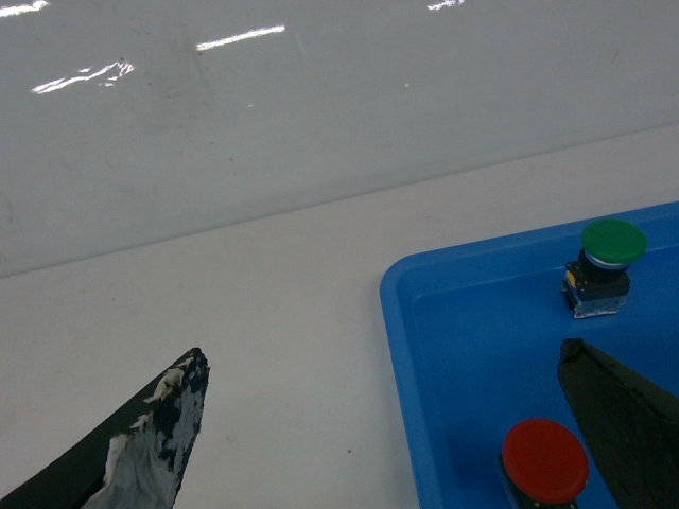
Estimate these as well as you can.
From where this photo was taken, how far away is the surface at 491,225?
About 416 mm.

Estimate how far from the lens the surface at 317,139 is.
Maybe 468 mm.

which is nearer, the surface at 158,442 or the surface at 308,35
The surface at 158,442 sits closer.

